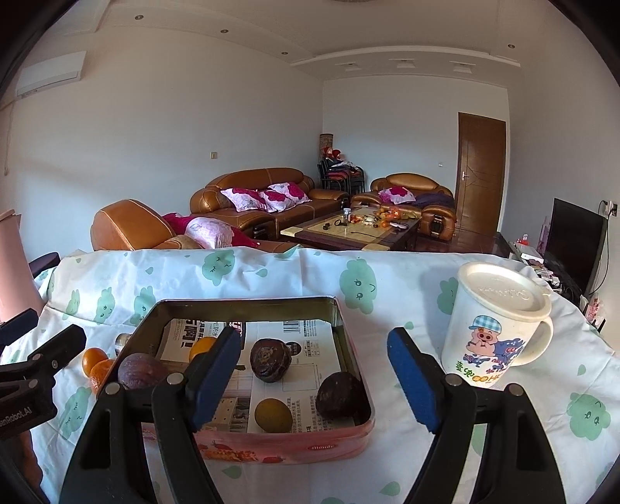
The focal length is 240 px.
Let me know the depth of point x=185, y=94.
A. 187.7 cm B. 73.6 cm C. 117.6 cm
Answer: A
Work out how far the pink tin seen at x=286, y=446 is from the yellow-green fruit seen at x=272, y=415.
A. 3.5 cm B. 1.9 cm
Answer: A
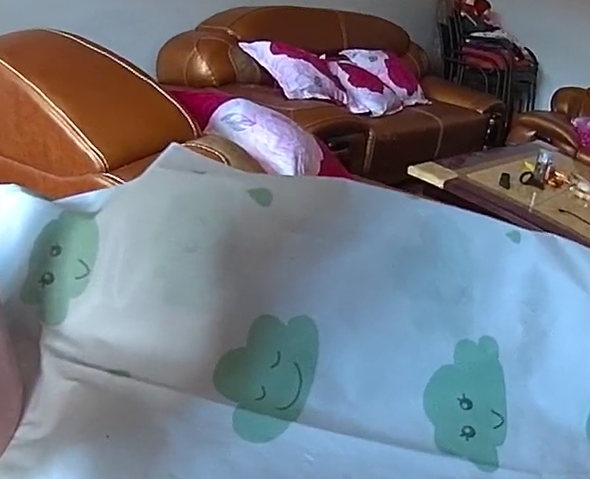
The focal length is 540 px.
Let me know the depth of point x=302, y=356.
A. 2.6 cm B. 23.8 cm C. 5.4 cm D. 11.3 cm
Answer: B
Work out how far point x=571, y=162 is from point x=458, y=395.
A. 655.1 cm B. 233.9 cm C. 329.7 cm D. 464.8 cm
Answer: B
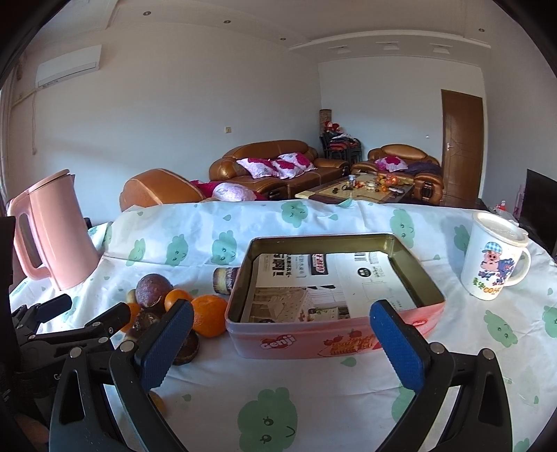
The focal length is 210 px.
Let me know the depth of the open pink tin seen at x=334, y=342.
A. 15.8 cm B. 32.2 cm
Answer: A
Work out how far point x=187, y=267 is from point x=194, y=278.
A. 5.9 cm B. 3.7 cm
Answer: B
